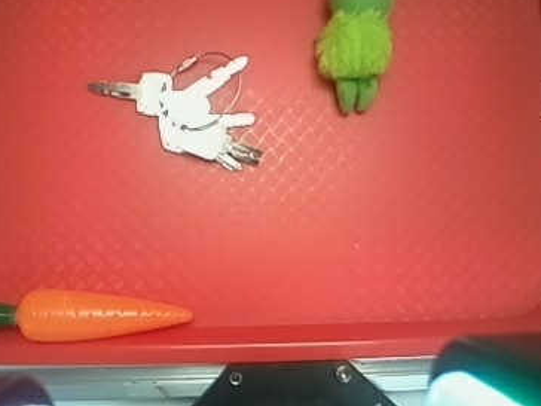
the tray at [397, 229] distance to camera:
294 mm
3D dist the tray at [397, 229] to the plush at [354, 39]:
111 mm
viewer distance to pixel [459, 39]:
312 mm
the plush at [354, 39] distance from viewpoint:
274 mm
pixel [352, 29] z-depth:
275 mm
